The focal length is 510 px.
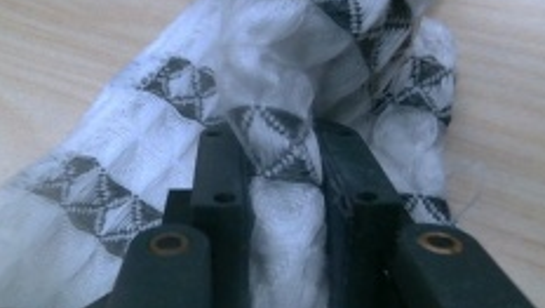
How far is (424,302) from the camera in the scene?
2.49 inches

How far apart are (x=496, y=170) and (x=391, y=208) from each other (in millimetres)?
58

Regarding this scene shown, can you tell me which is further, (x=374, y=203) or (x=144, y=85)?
(x=144, y=85)

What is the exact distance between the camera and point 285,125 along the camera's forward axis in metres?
0.09

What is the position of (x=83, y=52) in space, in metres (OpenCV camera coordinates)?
(-0.054, -0.029, 0.140)

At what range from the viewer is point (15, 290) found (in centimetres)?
8.7

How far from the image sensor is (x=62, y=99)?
13.3cm

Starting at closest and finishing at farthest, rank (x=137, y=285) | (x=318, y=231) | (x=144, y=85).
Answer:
1. (x=137, y=285)
2. (x=318, y=231)
3. (x=144, y=85)

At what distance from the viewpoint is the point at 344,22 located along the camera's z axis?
0.274 feet

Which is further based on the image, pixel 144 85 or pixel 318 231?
pixel 144 85

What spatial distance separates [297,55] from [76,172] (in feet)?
0.16

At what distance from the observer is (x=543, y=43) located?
0.14 metres

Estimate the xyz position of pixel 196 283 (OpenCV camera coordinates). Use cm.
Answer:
(-0.9, 1.6, 6.2)

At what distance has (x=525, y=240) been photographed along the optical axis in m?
0.12

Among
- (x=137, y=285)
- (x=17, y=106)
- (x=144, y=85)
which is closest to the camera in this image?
(x=137, y=285)

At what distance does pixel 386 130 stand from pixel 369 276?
1.28 inches

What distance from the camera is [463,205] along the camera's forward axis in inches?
4.59

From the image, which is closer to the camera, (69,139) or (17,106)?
(69,139)

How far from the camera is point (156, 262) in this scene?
66 millimetres

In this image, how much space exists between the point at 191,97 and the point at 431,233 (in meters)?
0.06

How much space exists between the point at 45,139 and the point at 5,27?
44 millimetres

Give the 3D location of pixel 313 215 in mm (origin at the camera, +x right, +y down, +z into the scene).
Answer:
(6, 10, 85)

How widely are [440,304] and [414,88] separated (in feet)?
0.18
